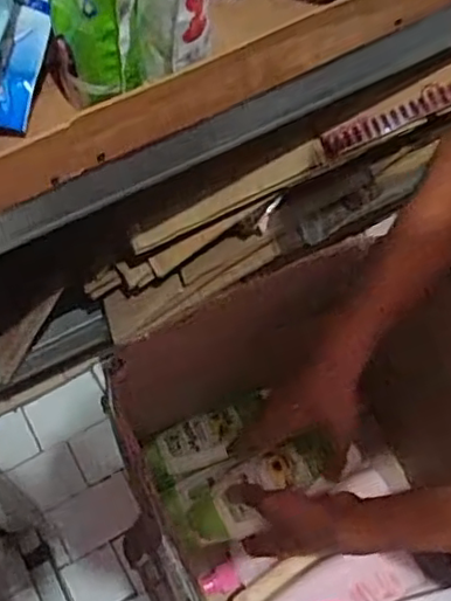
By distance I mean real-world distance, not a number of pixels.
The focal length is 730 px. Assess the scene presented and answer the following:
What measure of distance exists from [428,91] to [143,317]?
0.45 meters

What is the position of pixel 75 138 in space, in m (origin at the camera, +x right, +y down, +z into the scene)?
(-0.123, -0.132, 0.590)

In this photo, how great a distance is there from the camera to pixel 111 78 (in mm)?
575

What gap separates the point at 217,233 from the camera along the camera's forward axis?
923mm

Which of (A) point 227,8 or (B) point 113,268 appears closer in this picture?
(A) point 227,8

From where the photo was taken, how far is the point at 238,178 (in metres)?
0.87

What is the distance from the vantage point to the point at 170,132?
64.7 centimetres

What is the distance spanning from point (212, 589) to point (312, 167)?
1.602ft

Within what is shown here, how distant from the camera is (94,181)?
63.7 cm

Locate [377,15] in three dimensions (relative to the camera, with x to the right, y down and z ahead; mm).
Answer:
(134, -254, 673)

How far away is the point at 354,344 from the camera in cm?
57.6

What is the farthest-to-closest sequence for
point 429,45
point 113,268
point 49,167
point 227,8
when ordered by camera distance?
point 113,268
point 429,45
point 227,8
point 49,167

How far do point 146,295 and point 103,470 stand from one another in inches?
17.08

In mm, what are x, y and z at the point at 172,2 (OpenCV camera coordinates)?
(-41, -222, 548)

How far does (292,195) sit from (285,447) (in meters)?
0.37

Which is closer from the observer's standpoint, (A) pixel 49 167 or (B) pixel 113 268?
(A) pixel 49 167

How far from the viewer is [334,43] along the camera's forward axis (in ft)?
2.19

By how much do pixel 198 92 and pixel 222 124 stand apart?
54 mm

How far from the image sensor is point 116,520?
1234mm

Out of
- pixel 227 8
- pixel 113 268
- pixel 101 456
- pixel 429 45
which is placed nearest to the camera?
pixel 227 8

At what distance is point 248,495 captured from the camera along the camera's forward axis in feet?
2.21

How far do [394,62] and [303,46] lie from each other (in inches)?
5.59

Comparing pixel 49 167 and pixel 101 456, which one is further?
pixel 101 456
